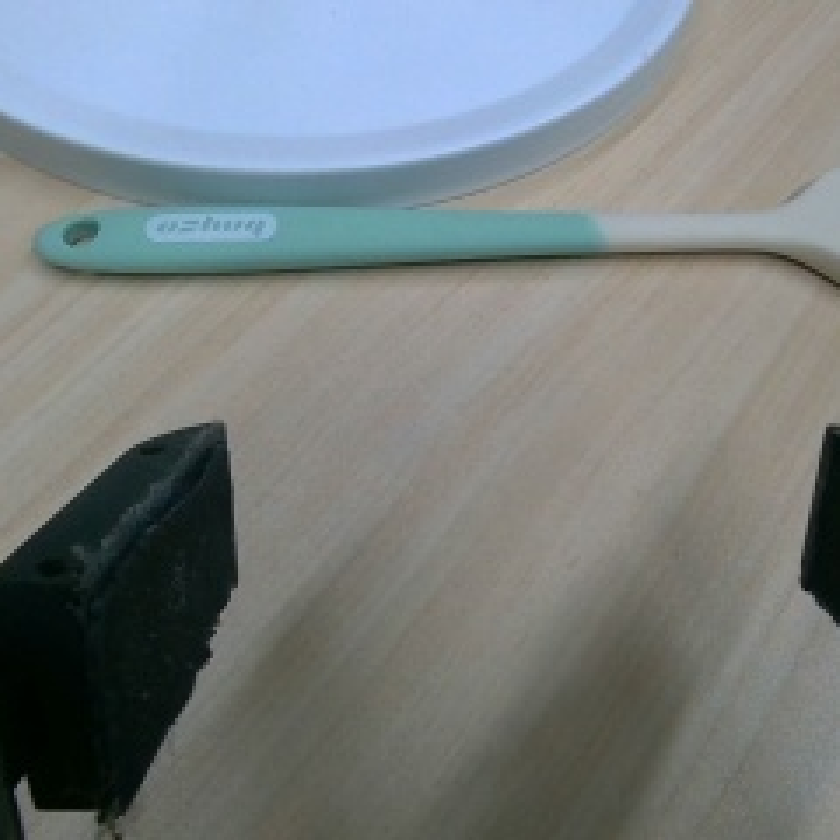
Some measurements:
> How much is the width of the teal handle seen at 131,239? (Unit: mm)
12 mm
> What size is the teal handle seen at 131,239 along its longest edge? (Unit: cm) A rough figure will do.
11 cm
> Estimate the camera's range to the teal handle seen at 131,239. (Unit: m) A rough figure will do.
0.14 m
